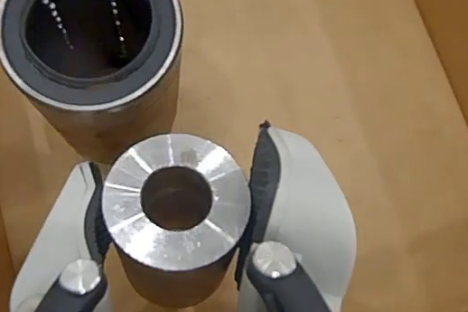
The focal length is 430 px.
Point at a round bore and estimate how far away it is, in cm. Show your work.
Position in the image: (175, 247)
Endpoints: (116, 246), (247, 187)
Size in the image = √((247 − 116)² + (246 − 187)²) = 144 px
Physical size ≈ 3.6 cm
Distance from the camera = focal length × physical size / size in the image = 430 × 3.6 / 144 = 10.8 cm
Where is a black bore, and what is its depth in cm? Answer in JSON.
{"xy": [89, 46], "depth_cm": 14.2}
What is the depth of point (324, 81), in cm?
18.5
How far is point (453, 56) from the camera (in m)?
0.180
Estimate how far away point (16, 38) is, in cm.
11.5
